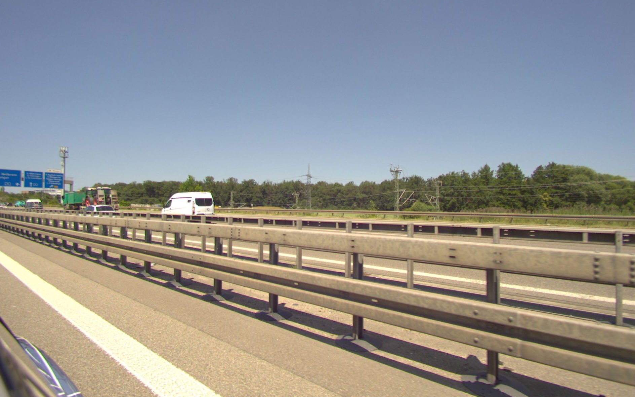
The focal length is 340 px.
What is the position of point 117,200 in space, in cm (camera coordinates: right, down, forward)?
(-2738, 29, 4547)

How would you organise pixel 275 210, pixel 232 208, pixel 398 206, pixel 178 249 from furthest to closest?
pixel 398 206 → pixel 275 210 → pixel 232 208 → pixel 178 249

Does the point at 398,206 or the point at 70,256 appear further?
the point at 398,206

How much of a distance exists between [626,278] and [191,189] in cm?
6432

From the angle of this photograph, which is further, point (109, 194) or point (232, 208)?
point (109, 194)

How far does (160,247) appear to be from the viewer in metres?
11.7

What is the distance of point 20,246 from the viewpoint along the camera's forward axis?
12.2 metres

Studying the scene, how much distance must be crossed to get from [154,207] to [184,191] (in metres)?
5.87

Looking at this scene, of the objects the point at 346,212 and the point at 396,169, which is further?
the point at 396,169

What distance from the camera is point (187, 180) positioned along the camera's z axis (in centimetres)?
6157

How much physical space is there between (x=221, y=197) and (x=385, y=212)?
568 inches

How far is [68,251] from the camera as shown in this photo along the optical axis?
10.7m

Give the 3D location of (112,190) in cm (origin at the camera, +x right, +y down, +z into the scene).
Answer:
(-2832, -110, 4584)

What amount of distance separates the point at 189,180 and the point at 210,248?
179 ft

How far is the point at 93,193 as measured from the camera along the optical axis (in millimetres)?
48465

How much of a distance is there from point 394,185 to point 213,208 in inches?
1610

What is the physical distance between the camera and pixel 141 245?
1231 cm

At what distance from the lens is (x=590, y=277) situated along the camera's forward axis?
7.14 feet

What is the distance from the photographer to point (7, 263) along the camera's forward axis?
28.0ft

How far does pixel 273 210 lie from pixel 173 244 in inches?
1026

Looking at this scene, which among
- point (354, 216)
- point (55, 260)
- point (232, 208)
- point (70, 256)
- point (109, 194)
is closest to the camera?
point (55, 260)

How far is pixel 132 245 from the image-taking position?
12.8 metres

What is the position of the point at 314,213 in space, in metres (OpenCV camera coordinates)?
(-0.29, 1.53, 35.15)
